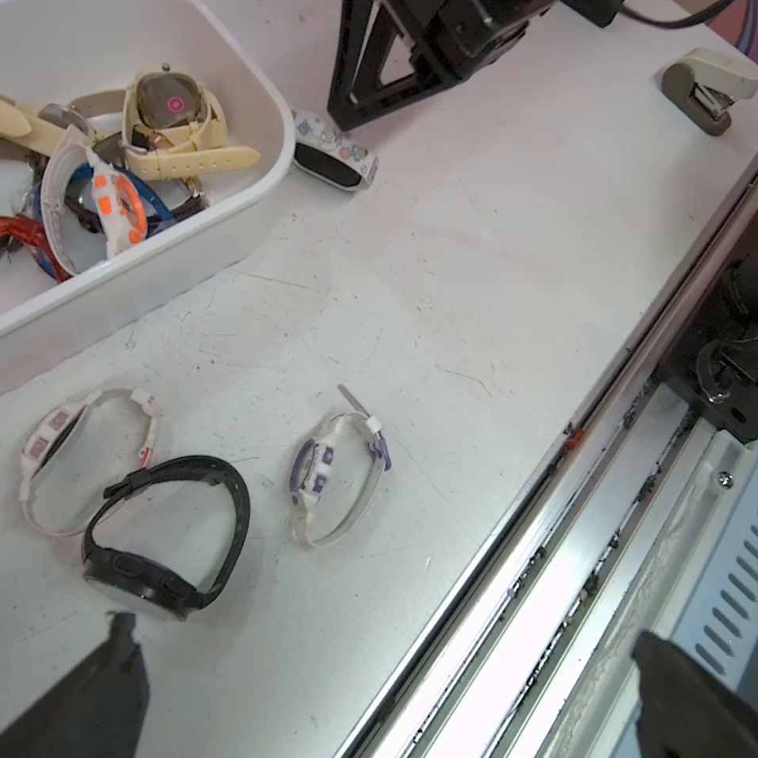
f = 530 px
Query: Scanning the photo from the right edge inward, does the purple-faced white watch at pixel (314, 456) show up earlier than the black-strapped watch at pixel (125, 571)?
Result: Yes.
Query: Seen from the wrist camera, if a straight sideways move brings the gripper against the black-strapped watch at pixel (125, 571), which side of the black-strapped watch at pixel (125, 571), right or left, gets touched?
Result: Right.
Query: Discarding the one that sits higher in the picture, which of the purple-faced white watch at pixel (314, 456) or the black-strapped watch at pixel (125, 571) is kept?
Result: The black-strapped watch.
